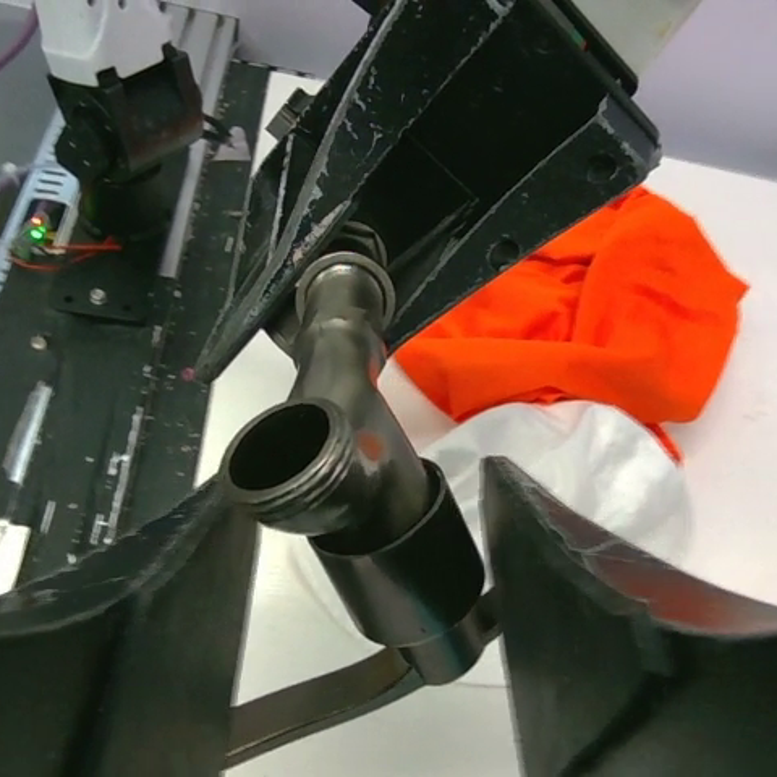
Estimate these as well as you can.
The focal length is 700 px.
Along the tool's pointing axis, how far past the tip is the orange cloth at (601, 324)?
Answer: 12.0 inches
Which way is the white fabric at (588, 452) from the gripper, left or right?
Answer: right
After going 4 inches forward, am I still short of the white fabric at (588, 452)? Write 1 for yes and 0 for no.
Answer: 1
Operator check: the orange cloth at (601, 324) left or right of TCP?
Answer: right
